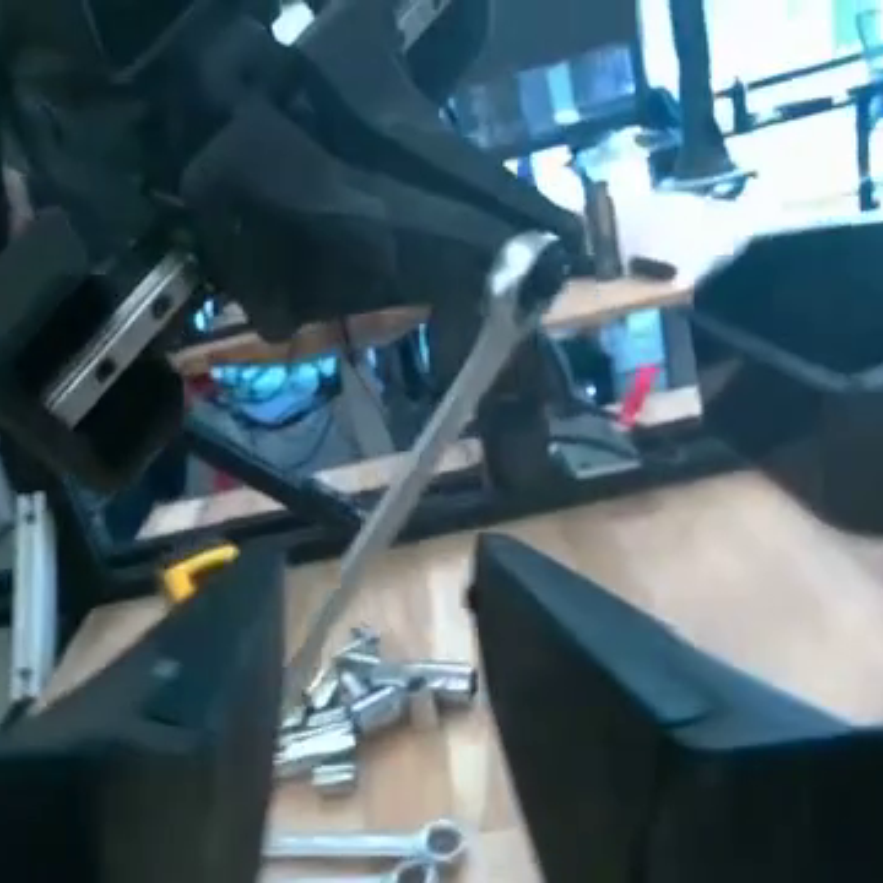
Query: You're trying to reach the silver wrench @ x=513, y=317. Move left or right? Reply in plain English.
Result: Relative to the gripper, the silver wrench @ x=513, y=317 is on the right.
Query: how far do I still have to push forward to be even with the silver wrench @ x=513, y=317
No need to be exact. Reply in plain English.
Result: Ignoring sideways offset, the silver wrench @ x=513, y=317 is ahead of the fingertips along the approach axis by 6 cm.
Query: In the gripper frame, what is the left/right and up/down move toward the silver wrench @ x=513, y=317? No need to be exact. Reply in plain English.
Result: The alignment correction needed for the silver wrench @ x=513, y=317 in the gripper's frame is 3 cm to the right and 2 cm up.
